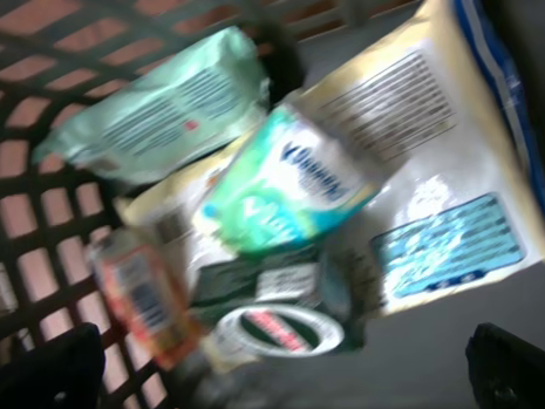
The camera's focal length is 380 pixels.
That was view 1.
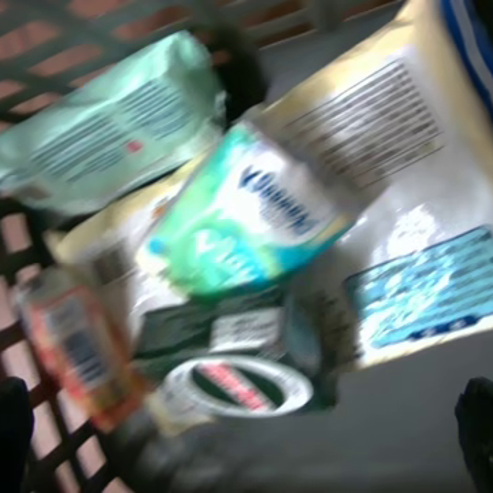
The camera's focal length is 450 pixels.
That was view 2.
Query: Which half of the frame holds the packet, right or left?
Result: left
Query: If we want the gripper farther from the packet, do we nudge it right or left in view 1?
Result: right
